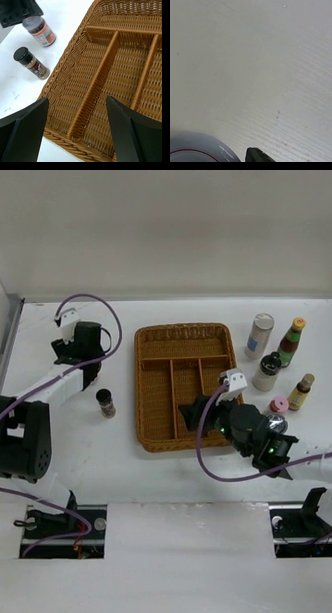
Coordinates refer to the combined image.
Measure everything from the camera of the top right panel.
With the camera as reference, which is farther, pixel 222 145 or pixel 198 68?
pixel 198 68

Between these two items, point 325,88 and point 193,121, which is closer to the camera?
point 193,121

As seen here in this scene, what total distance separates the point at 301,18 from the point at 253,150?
0.564ft

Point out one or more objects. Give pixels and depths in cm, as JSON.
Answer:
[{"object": "table", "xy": [188, 30], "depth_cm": 25.5}]

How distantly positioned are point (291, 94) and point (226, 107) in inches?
2.27

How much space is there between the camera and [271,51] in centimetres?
26.6

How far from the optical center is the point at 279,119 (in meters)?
0.253

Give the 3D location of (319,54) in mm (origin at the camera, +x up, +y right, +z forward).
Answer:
(22, 59, 275)

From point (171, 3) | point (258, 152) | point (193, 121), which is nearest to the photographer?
point (258, 152)

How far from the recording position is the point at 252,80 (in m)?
0.256

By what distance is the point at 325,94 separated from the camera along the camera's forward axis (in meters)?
0.267

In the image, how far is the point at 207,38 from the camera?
0.257 metres

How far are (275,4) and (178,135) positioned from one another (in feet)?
0.579

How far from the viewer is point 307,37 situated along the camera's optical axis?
0.906 feet

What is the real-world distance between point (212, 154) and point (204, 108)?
0.107 metres

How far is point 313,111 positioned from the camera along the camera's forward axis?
0.261m

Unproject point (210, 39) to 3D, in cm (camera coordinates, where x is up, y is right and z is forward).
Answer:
(3.6, -3.6, 25.7)

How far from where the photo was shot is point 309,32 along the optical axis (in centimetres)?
27.8
